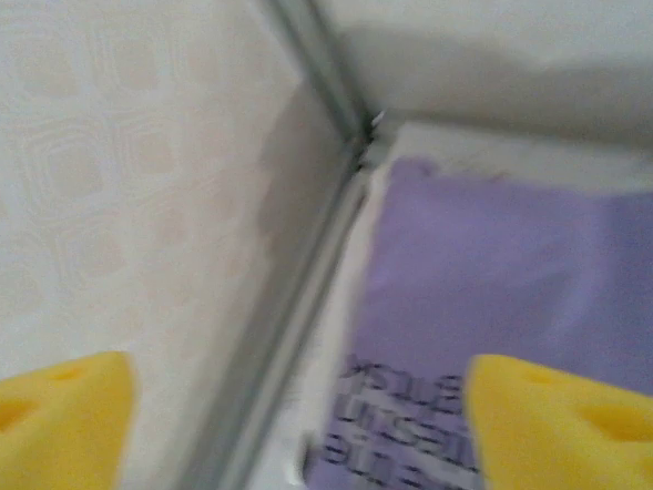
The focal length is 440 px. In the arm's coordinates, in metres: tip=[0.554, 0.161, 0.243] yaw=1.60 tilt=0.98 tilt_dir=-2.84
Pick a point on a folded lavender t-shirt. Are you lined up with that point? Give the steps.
Folded lavender t-shirt: at (498, 266)
Going straight down, the gripper lands at: (409, 410)
Error right in the image ≈ 0.052 m
Error up in the image ≈ 0.069 m
Image right, in the arm's axes = (cos(yaw), sin(yaw)) = (cos(1.60), sin(1.60)) = (-0.029, 1.000)
Image up, in the arm's axes = (-sin(yaw), cos(yaw)) = (-1.000, -0.029)
Move = error right × image right + error up × image up = 0.052 × (-0.029, 1.000) + 0.069 × (-1.000, -0.029) = (-0.071, 0.050) m
New position = tip + move = (0.554, 0.161) + (-0.071, 0.050) = (0.483, 0.211) m
Distance to move = √((-0.071)² + 0.050²) = 0.087 m
Lined up (within 0.02 m)? 0.087 ≥ 0.02, so no
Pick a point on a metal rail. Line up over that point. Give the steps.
Metal rail: at (277, 312)
Going straight down, the gripper lands at: (409, 410)
Error right in the image ≈ -0.125 m
Error up in the image ≈ 0.087 m
Image right, in the arm's axes = (cos(yaw), sin(yaw)) = (cos(1.60), sin(1.60)) = (-0.029, 1.000)
Image up, in the arm's axes = (-sin(yaw), cos(yaw)) = (-1.000, -0.029)
Move = error right × image right + error up × image up = -0.125 × (-0.029, 1.000) + 0.087 × (-1.000, -0.029) = (-0.083, -0.128) m
New position = tip + move = (0.554, 0.161) + (-0.083, -0.128) = (0.471, 0.033) m
Distance to move = √((-0.083)² + (-0.128)²) = 0.153 m
Lined up before moving (within 0.02 m)? 0.153 ≥ 0.02, so no
